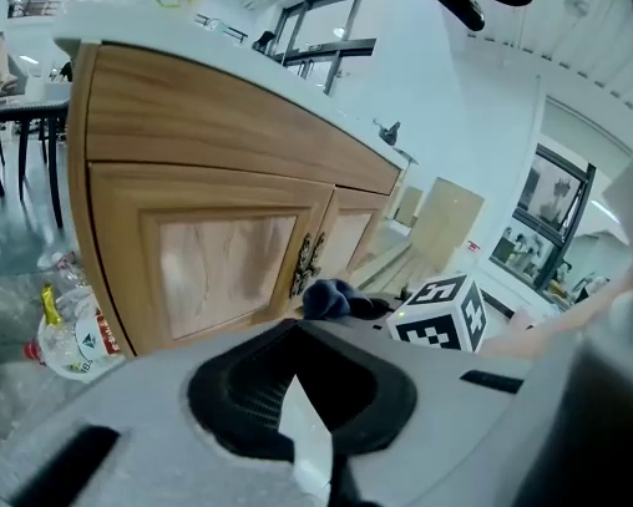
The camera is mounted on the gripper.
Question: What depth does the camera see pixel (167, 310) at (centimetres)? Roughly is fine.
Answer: Estimated at 18cm.

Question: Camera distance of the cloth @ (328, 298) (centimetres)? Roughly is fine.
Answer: Approximately 25cm.

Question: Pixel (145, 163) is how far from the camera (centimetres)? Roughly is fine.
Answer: The camera is 9cm from pixel (145, 163).

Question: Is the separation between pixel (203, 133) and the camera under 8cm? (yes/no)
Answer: No.

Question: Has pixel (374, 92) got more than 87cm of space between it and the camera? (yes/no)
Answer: Yes.

